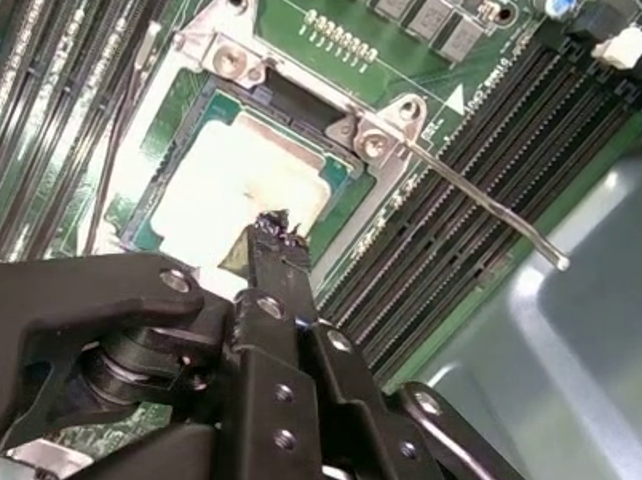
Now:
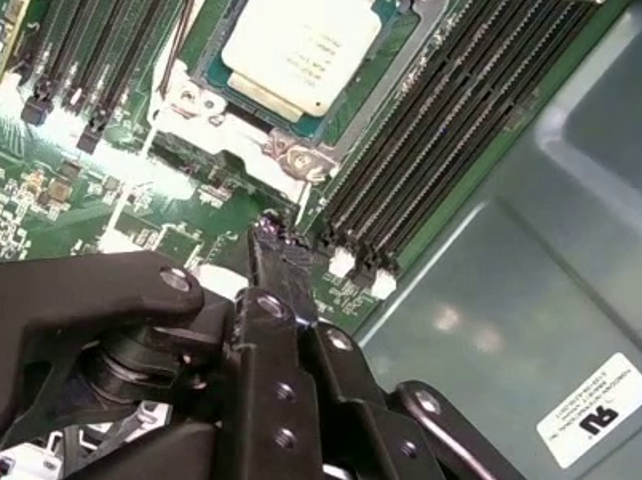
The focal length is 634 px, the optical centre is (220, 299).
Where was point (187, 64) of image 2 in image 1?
[115, 226]
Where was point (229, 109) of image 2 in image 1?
hidden
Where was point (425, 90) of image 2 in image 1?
[384, 253]
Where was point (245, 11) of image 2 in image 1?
[176, 175]
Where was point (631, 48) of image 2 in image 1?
[616, 213]
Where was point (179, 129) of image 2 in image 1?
hidden
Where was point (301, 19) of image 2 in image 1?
[238, 187]
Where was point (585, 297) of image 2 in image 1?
out of view
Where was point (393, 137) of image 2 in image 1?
[350, 298]
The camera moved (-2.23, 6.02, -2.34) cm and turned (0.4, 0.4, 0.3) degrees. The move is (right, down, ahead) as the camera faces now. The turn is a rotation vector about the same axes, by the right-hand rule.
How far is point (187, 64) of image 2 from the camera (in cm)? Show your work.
Same point in image 1: (115, 226)
Lens distortion: small
Corrected for the turn = (115, 226) rotated by (-0.4, -0.4, -0.3) degrees = (110, 231)
Parallax in y = 231 - 64 = 167 px
Pixels from centre = 231 - 299 = -68 px
Depth = (focal length * move down - pixels from centre * move ahead) / parallax = (634 * 6.02 - (-68) * (-2.34)) / 167 = (3816.68 - 159.12) / 167 = 3657.56 / 167 = 21.9 cm
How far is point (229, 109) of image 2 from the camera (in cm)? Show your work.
Same point in image 1: hidden, so can't triangulate
Depth: about 22.2 cm
